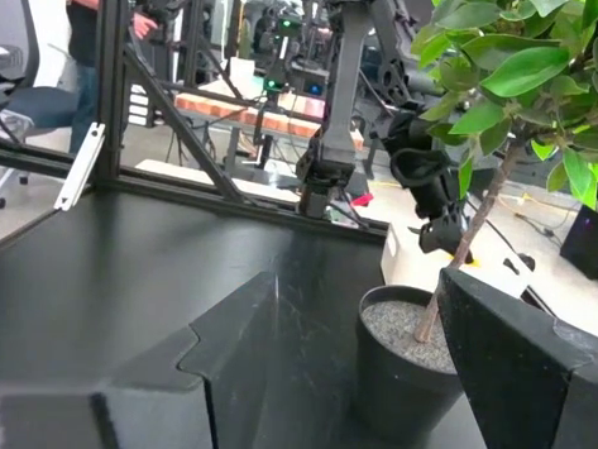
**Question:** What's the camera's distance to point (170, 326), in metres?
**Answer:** 0.430 m

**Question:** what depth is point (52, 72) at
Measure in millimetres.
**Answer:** 2335 mm

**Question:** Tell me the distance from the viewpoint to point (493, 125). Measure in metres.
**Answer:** 0.241 m

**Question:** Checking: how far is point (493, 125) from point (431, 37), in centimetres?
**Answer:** 9.7 cm

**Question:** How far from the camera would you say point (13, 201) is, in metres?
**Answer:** 2.346 m

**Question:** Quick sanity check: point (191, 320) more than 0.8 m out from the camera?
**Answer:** no

